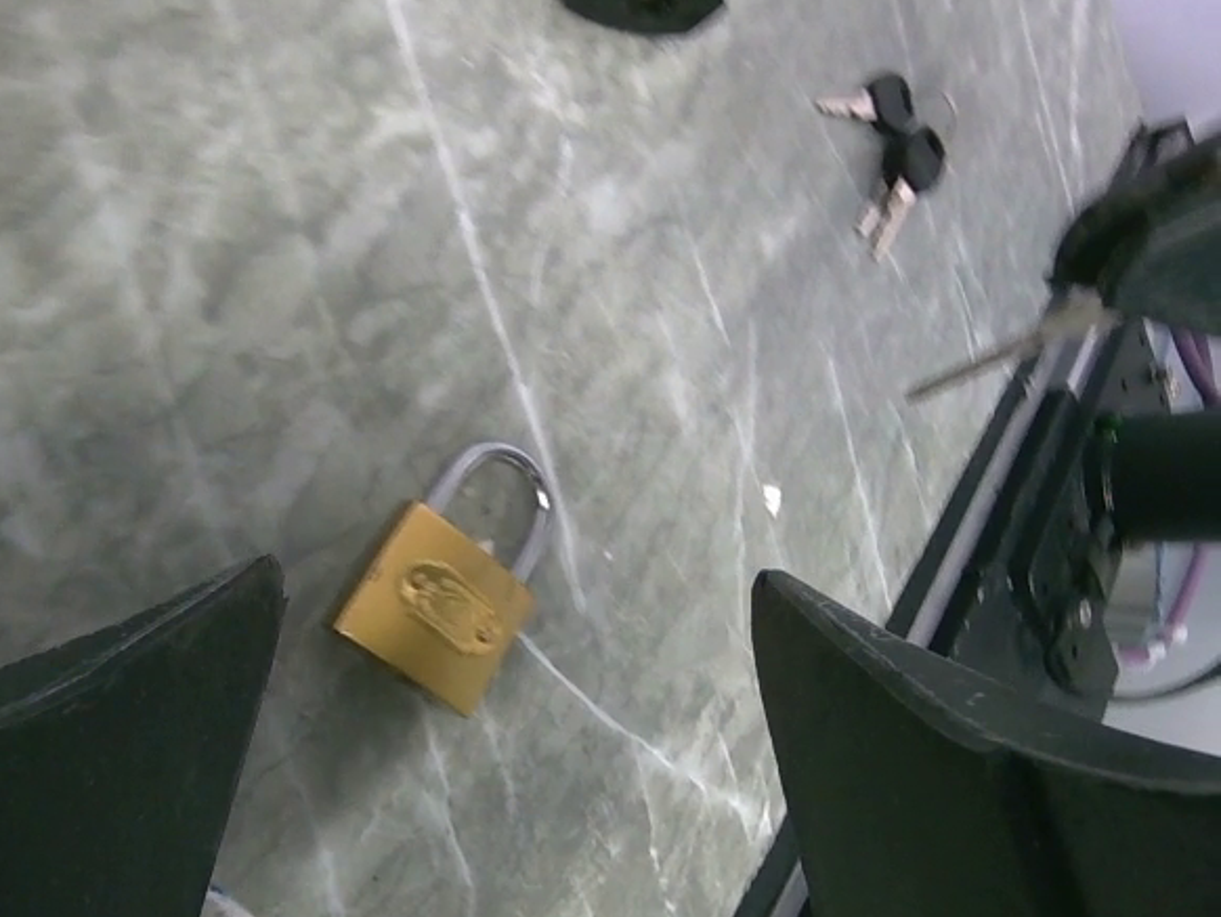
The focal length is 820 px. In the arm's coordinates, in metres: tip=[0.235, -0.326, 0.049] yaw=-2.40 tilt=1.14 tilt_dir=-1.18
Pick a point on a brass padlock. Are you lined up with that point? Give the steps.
Brass padlock: pixel (439, 609)
Going straight down, the gripper lands at: (445, 587)
Error right in the picture ≈ -0.001 m
Error up in the picture ≈ -0.004 m
Picture right, in the arm's axes = (cos(yaw), sin(yaw)) = (cos(-2.40), sin(-2.40)) = (-0.737, -0.675)
Picture up, in the arm's axes = (-sin(yaw), cos(yaw)) = (0.675, -0.737)
Move = error right × picture right + error up × picture up = -0.001 × (-0.737, -0.675) + (-0.004) × (0.675, -0.737) = (-0.002, 0.004) m
New position = tip + move = (0.235, -0.326) + (-0.002, 0.004) = (0.233, -0.322) m
Distance to move = √((-0.002)² + 0.004²) = 0.004 m
Lined up (within 0.02 m)? 0.004 < 0.02, so yes
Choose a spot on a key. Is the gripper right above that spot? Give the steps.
Key: pixel (882, 103)
Going straight down, the gripper lands at: (445, 587)
Error right in the picture ≈ 0.176 m
Error up in the picture ≈ 0.178 m
Picture right, in the arm's axes = (cos(yaw), sin(yaw)) = (cos(-2.40), sin(-2.40)) = (-0.737, -0.675)
Picture up, in the arm's axes = (-sin(yaw), cos(yaw)) = (0.675, -0.737)
Move = error right × picture right + error up × picture up = 0.176 × (-0.737, -0.675) + 0.178 × (0.675, -0.737) = (-0.010, -0.250) m
New position = tip + move = (0.235, -0.326) + (-0.010, -0.250) = (0.225, -0.576) m
Distance to move = √((-0.010)² + (-0.250)²) = 0.250 m
Lined up (within 0.02 m)? 0.250 ≥ 0.02, so no
